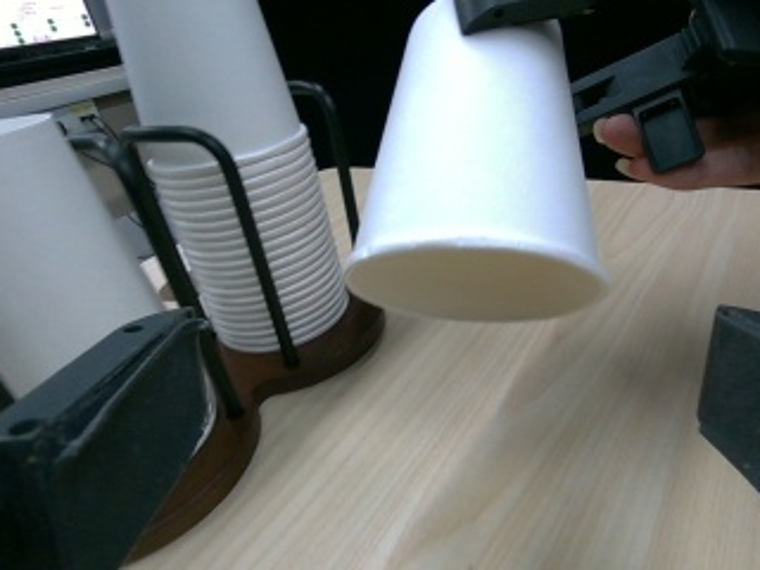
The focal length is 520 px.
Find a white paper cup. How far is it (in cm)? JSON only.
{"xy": [476, 252], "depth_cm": 12.4}
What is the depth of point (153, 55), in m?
0.198
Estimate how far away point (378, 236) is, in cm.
13.2
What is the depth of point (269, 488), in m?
0.203
